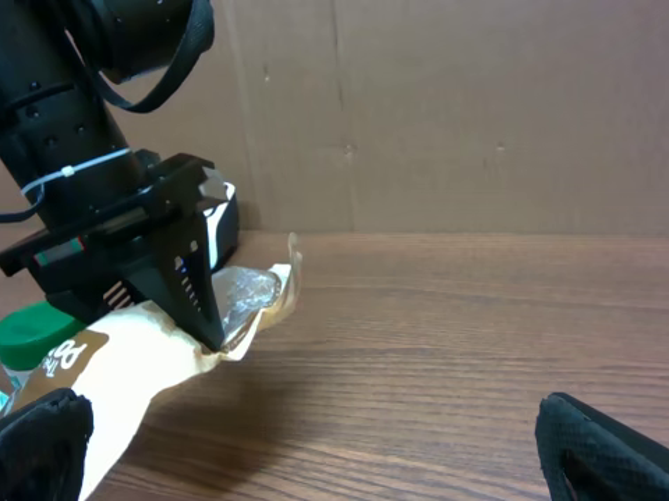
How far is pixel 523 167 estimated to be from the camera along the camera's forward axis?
55.7cm

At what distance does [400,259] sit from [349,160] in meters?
0.15

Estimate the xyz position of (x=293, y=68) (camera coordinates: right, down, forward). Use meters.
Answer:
(-0.053, -0.235, 0.581)

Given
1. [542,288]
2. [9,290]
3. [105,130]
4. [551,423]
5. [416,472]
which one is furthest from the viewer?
[9,290]

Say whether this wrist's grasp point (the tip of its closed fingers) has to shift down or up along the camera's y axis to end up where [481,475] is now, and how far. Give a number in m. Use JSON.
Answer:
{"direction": "down", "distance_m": 0.107}

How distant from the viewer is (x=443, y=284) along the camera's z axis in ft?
1.63

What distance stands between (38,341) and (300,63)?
1.425ft

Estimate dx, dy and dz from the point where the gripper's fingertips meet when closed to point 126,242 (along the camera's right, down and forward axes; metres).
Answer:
(-0.098, -0.038, 0.120)

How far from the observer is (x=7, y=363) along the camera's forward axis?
0.33 metres

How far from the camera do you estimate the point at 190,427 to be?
343 mm

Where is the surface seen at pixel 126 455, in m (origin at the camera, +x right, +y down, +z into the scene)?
(-0.152, 0.150, 0.325)

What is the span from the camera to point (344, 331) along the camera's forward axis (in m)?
0.44

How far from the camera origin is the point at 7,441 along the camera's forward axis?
0.07 metres

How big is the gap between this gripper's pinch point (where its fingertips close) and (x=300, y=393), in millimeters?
285

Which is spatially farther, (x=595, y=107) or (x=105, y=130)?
(x=595, y=107)

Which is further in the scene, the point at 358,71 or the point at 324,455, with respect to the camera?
the point at 358,71

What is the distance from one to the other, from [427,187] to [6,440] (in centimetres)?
57.0

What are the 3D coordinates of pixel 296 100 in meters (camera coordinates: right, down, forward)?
(-0.051, -0.199, 0.598)

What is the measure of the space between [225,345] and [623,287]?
405mm

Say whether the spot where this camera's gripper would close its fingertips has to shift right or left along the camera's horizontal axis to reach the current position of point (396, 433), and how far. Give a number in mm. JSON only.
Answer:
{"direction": "right", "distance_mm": 47}

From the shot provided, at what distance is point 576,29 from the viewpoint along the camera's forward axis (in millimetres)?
483

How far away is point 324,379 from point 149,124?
50.2 cm

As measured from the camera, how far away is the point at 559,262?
51.6cm

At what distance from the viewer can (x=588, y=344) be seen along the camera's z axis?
387 millimetres

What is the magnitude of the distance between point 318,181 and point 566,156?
0.31 m

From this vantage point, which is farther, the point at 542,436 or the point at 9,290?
the point at 9,290

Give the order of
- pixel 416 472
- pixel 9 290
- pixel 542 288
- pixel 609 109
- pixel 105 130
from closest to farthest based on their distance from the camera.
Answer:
pixel 105 130 < pixel 416 472 < pixel 542 288 < pixel 609 109 < pixel 9 290
